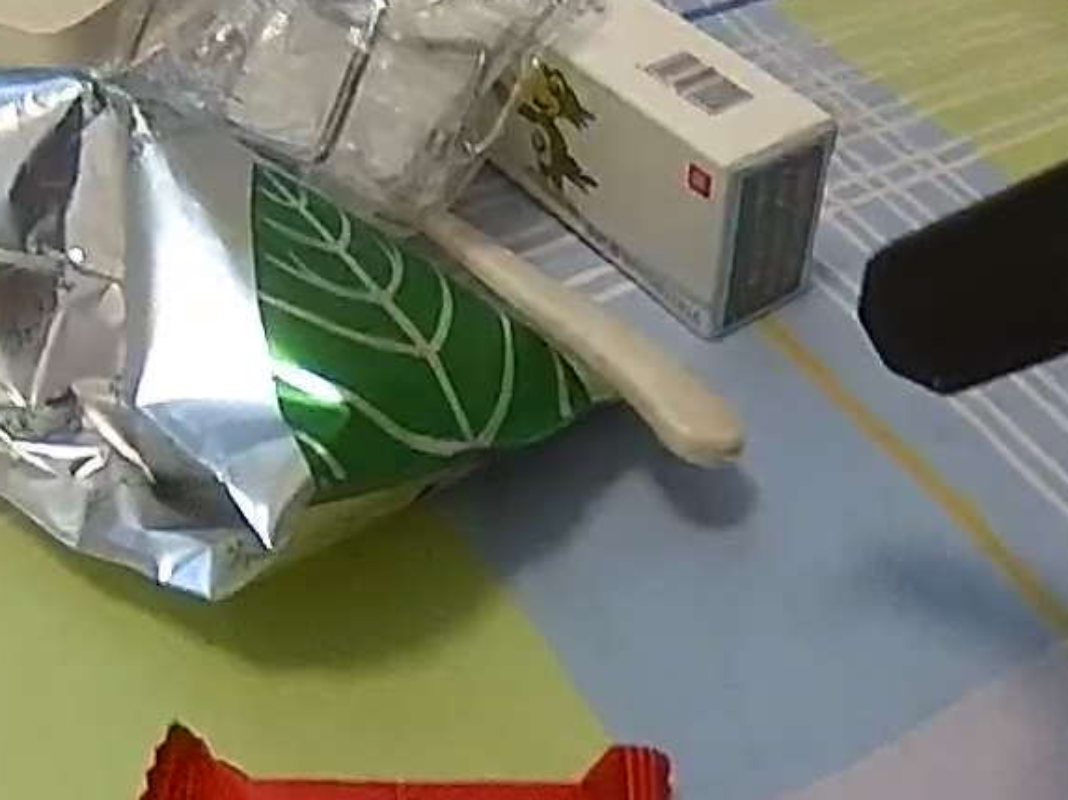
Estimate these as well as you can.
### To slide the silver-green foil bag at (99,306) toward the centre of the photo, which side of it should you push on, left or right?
left

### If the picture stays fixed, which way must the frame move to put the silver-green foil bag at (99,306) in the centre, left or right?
left

